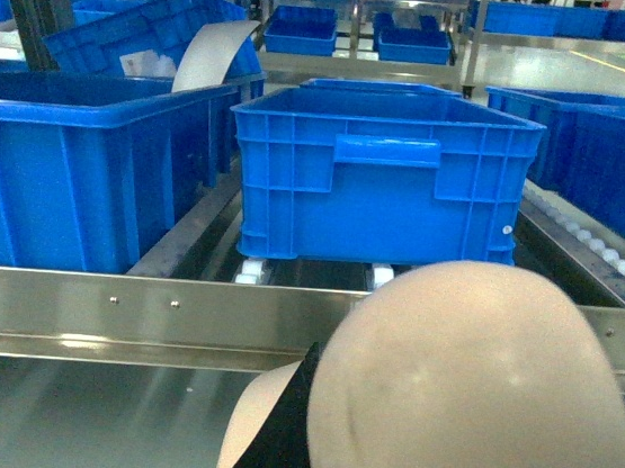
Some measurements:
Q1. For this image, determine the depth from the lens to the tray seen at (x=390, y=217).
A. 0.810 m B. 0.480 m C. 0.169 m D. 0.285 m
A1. B

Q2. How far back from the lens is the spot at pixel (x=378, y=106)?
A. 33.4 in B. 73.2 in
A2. A

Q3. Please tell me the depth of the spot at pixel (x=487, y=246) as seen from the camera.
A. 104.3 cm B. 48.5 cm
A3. B

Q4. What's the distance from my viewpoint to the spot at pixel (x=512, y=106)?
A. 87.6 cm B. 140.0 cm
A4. A

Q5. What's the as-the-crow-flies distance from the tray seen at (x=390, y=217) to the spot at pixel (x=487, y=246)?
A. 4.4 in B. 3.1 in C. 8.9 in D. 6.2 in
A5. A

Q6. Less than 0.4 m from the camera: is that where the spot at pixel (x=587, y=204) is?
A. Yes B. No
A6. B

